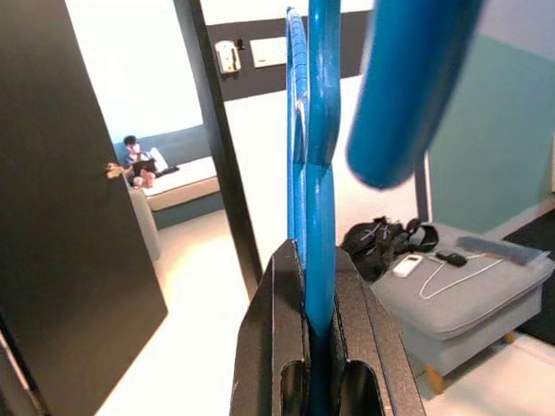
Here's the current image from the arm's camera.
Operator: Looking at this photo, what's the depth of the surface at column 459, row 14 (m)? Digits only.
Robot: 0.061
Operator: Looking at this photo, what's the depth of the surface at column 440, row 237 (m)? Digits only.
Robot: 1.257
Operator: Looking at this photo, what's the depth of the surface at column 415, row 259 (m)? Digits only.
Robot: 1.165
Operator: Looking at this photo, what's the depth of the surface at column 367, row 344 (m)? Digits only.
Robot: 0.068
